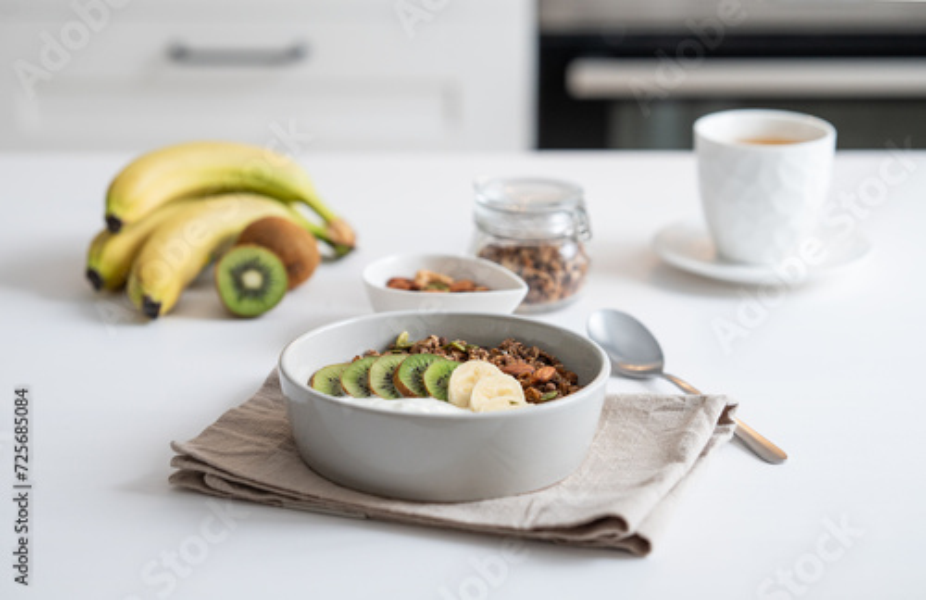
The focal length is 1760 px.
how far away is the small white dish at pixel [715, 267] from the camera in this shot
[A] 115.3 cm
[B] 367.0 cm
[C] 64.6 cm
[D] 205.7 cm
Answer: [A]
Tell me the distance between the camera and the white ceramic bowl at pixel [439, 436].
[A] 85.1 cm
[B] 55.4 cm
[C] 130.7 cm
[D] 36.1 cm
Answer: [A]
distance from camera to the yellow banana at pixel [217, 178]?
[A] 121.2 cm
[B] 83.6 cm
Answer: [A]
